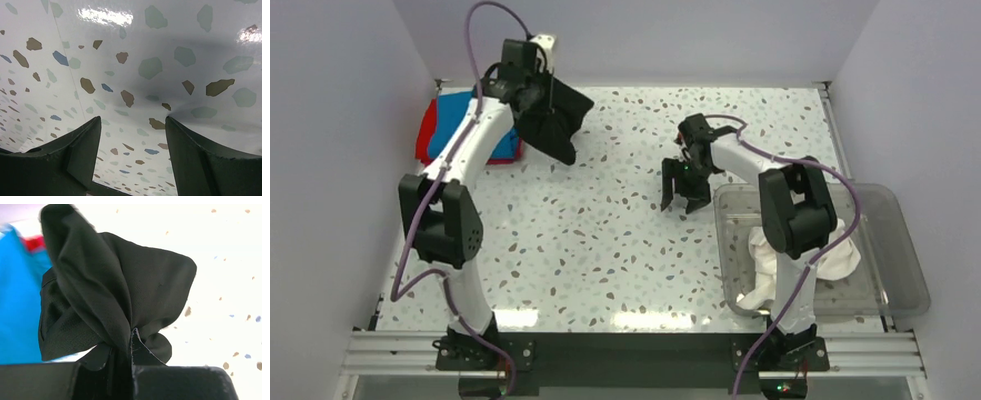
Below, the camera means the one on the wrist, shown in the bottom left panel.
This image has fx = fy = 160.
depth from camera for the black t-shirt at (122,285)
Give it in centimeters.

Estimated at 10.9 centimeters.

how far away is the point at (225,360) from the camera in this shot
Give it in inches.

Roughly 12.9 inches.

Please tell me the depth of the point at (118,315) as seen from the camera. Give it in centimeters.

Its depth is about 9.9 centimeters.

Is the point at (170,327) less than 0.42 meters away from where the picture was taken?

Yes.

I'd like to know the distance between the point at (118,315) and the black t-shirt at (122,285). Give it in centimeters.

Approximately 2.2 centimeters.

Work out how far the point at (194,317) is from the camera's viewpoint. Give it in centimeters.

Looks like 32.8 centimeters.

